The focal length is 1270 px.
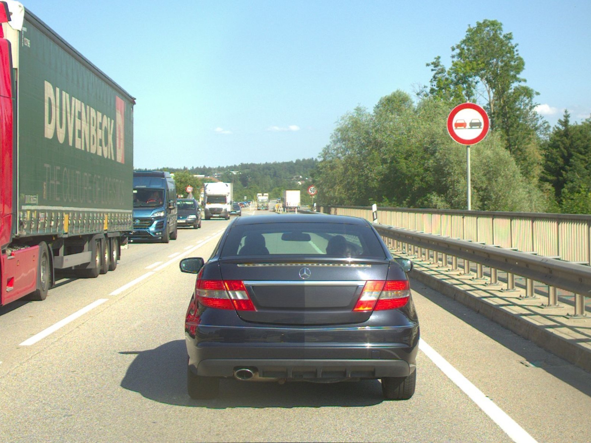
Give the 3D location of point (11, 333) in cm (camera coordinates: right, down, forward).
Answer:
(-319, 125, 1419)

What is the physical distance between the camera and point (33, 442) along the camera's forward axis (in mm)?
7931

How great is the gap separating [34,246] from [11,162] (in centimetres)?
249

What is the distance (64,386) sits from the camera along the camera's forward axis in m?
10.2

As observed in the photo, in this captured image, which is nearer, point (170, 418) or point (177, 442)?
point (177, 442)

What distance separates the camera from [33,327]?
14.9 meters

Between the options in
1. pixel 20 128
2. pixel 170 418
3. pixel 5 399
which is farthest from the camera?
pixel 20 128

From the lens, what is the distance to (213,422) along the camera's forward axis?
28.2 feet

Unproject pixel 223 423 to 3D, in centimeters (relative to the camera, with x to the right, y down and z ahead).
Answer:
(-49, 136, 856)

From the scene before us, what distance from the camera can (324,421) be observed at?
8.66 m

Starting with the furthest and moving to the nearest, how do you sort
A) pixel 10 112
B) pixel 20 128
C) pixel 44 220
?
pixel 44 220
pixel 20 128
pixel 10 112

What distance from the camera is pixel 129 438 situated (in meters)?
8.06

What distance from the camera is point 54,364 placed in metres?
11.6

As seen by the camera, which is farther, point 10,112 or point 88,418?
point 10,112

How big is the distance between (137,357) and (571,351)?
414cm

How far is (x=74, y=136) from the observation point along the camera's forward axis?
790 inches

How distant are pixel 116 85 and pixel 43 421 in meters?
17.0

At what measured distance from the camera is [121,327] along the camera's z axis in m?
14.9

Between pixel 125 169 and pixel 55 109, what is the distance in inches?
308

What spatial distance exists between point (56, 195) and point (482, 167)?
6112cm

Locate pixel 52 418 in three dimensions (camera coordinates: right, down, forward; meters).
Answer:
(-1.69, 1.36, 8.78)

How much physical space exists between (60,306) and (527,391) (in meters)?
9.30

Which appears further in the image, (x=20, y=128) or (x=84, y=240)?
(x=84, y=240)
